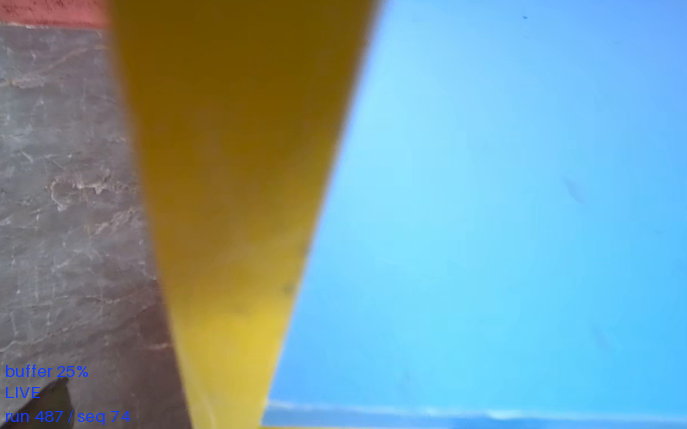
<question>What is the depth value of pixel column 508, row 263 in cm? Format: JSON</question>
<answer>{"estimate_cm": 10}</answer>
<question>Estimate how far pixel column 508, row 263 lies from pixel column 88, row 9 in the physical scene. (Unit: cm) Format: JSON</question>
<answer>{"estimate_cm": 48}</answer>
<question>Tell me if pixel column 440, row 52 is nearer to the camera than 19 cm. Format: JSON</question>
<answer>{"estimate": true}</answer>
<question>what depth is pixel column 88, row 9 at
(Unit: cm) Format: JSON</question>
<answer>{"estimate_cm": 37}</answer>
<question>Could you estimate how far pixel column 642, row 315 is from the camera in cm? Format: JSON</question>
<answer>{"estimate_cm": 10}</answer>
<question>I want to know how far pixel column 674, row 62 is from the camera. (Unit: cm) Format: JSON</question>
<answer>{"estimate_cm": 18}</answer>
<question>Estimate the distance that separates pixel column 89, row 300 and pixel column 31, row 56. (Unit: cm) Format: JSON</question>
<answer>{"estimate_cm": 27}</answer>
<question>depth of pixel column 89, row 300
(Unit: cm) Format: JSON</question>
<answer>{"estimate_cm": 20}</answer>
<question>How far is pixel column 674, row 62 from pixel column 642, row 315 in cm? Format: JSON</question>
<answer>{"estimate_cm": 13}</answer>
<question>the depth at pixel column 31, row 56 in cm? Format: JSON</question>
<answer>{"estimate_cm": 31}</answer>
